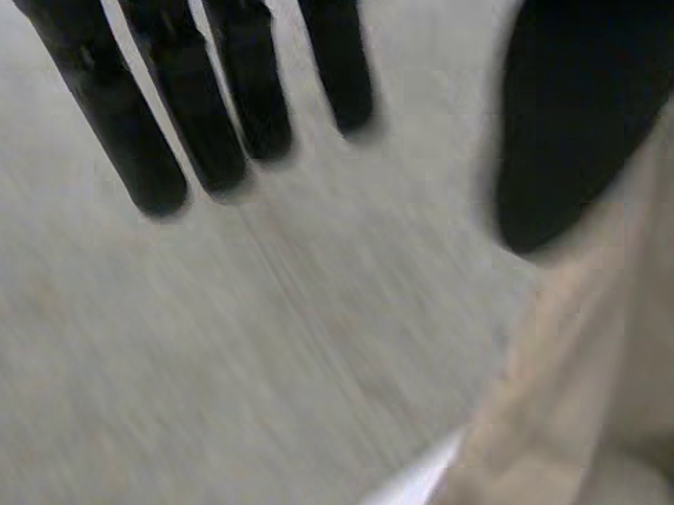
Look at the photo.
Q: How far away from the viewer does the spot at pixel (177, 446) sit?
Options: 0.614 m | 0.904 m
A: 0.614 m
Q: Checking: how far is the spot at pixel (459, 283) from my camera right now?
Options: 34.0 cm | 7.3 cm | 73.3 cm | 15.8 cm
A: 73.3 cm
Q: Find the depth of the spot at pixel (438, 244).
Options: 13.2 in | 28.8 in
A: 28.8 in
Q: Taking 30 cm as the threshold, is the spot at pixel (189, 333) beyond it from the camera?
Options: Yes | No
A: Yes
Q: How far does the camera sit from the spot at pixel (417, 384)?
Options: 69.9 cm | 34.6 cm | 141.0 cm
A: 69.9 cm
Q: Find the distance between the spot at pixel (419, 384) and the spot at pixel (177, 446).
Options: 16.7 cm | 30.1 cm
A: 30.1 cm
